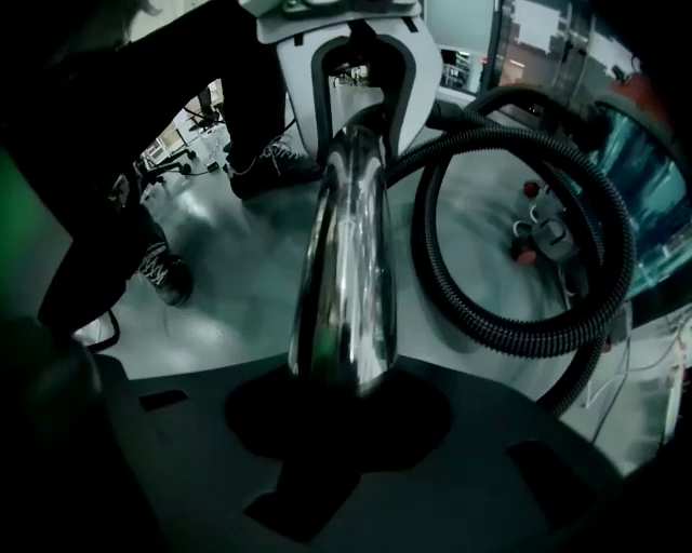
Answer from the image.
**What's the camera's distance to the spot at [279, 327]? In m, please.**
0.232 metres

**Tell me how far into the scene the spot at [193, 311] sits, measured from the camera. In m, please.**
0.264 metres

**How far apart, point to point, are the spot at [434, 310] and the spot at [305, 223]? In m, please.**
0.284 metres

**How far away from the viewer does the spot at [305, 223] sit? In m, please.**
0.327 metres

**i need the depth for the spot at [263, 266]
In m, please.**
0.289 metres

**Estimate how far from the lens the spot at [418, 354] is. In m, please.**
0.191 metres

